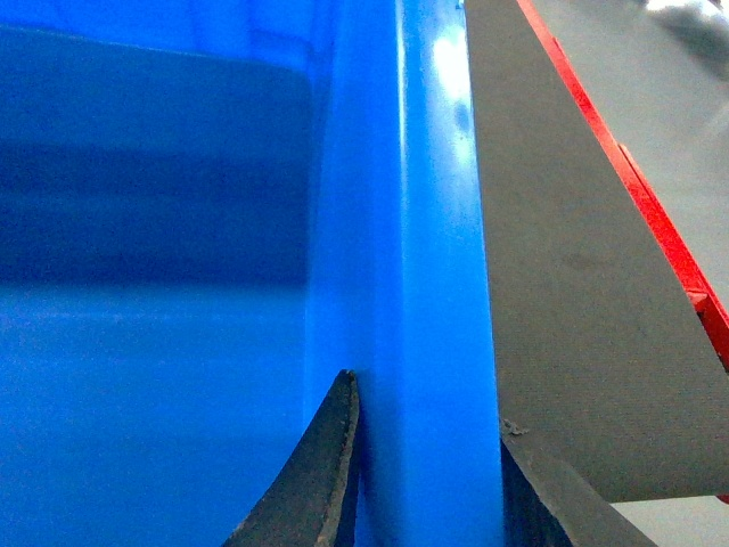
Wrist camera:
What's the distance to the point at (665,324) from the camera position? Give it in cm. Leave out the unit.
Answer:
41.0
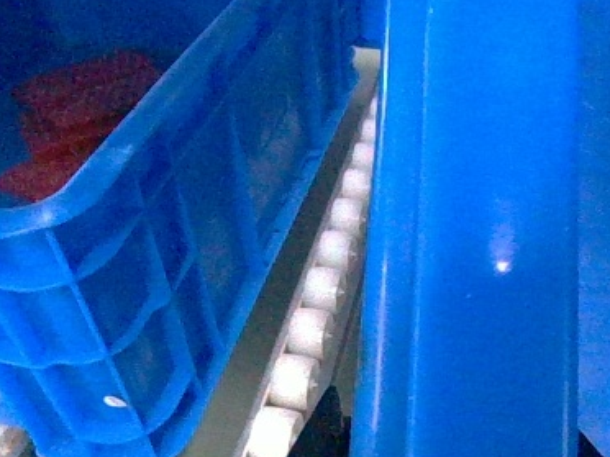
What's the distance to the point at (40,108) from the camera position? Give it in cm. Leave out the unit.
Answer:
52.5
